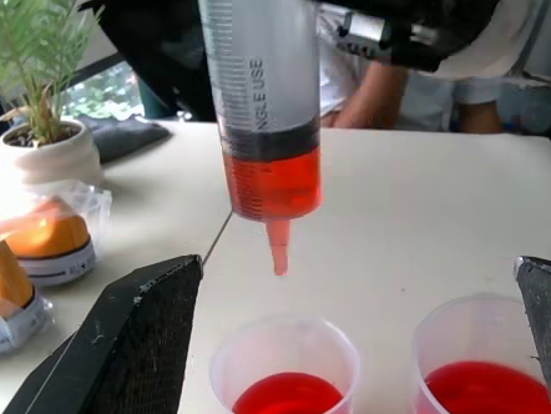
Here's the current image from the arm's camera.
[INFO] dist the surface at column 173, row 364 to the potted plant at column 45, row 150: 0.50 m
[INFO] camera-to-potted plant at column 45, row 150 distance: 0.53 m
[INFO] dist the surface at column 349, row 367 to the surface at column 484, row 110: 0.95 m
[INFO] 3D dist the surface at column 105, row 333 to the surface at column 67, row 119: 0.58 m
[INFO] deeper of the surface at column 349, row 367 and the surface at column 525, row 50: the surface at column 349, row 367
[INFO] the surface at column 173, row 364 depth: 0.08 m
